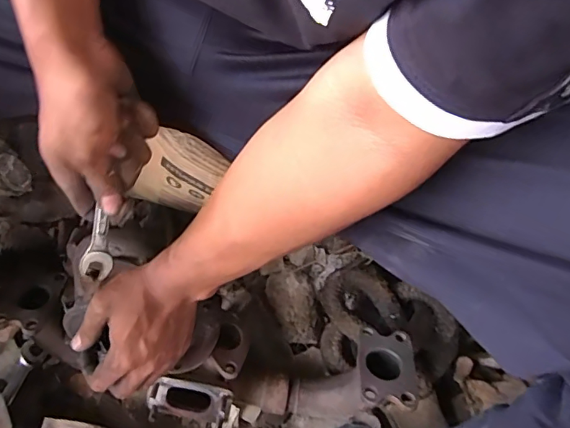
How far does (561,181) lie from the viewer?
0.932ft

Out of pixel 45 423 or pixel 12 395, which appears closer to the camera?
pixel 45 423

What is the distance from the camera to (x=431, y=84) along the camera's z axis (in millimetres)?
226

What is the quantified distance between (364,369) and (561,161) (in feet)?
1.060

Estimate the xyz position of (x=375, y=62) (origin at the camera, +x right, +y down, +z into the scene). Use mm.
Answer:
(42, -74, 245)

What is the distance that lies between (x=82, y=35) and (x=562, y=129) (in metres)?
0.296

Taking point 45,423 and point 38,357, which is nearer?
point 45,423

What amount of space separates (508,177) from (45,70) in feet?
0.956

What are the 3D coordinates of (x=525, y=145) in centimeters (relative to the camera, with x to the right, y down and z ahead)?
(13.5, -4.1, 30.3)

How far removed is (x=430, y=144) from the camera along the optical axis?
0.261m

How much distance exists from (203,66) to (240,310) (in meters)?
0.355

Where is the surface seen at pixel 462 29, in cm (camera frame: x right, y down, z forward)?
(6.9, -7.4, 20.6)

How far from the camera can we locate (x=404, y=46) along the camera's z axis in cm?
22.7

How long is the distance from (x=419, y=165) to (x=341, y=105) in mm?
52

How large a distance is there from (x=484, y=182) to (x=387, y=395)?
0.954 ft

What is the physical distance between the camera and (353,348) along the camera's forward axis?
2.071 feet

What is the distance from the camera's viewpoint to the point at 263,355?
60.3 centimetres

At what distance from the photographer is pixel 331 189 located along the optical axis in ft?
0.963

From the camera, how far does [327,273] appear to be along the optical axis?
0.672 metres

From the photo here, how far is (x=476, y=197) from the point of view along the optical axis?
312mm
